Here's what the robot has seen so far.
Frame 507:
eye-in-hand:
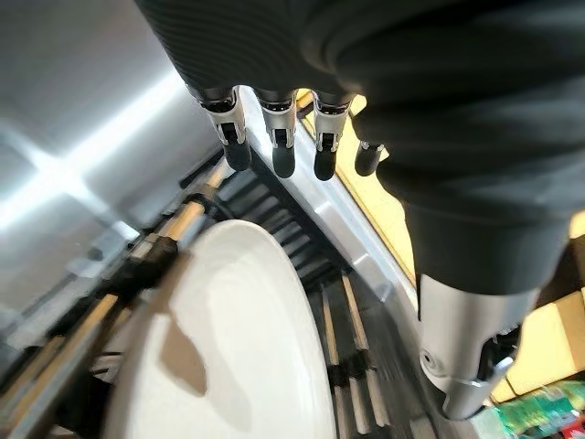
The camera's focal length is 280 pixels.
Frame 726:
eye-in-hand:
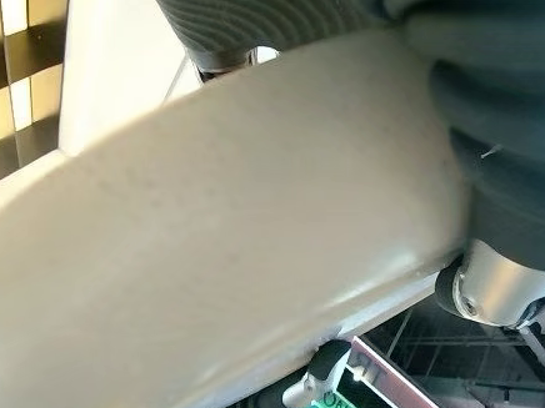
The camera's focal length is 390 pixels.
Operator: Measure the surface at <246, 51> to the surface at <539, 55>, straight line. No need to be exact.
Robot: 3 in
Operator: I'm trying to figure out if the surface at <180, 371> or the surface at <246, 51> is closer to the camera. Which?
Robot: The surface at <180, 371>
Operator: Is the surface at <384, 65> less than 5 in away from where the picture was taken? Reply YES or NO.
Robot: YES
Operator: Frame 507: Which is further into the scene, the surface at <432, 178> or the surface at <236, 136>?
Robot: The surface at <236, 136>
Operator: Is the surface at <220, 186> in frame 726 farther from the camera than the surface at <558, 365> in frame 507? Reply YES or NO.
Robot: NO
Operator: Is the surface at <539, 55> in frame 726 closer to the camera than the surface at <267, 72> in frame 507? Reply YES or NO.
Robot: YES
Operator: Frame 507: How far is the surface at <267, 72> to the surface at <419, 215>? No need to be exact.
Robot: 2 in
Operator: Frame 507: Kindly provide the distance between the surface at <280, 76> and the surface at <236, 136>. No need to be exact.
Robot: 3 in
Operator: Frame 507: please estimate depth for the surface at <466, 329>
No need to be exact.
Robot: 3 in
